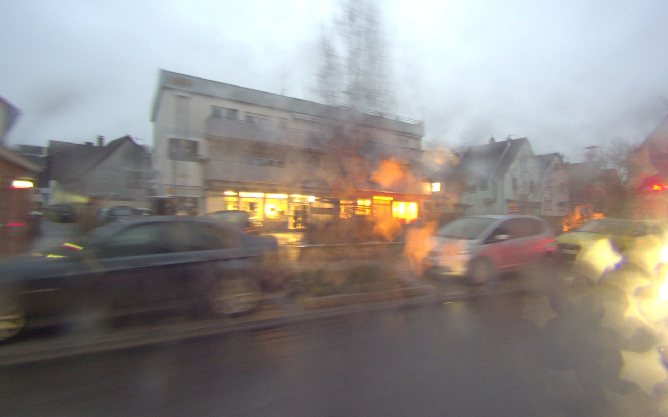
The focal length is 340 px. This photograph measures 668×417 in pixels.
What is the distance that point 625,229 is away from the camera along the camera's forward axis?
32.4 ft

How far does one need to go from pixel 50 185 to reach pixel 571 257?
183ft

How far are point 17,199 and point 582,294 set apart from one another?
1700 centimetres

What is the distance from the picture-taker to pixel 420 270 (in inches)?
310

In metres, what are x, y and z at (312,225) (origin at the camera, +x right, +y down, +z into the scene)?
(-0.78, 0.46, 11.26)

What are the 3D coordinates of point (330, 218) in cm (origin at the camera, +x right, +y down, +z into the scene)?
(-23, 27, 1304)

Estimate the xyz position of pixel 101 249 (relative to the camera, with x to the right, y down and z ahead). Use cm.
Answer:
(-306, 48, 447)

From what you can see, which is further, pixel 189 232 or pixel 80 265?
pixel 189 232

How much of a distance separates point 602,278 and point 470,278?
16.5ft

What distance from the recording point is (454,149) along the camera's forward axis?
46.9 ft

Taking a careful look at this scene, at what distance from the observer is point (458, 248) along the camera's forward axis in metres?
7.53

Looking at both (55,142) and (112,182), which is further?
(55,142)

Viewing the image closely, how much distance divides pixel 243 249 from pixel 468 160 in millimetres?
11083

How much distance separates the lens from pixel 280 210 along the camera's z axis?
27554 millimetres

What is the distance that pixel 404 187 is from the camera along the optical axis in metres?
31.6

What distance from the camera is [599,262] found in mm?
9724

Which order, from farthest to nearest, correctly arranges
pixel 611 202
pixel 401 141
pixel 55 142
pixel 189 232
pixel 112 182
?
pixel 55 142
pixel 112 182
pixel 401 141
pixel 611 202
pixel 189 232

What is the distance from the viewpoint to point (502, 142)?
4451 centimetres

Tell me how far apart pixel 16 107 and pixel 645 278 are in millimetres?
28079

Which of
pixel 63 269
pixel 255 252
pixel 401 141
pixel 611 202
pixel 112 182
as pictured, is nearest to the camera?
pixel 63 269

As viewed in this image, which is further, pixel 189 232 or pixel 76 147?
pixel 76 147

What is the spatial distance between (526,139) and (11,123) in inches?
1900

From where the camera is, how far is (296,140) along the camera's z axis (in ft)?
84.9
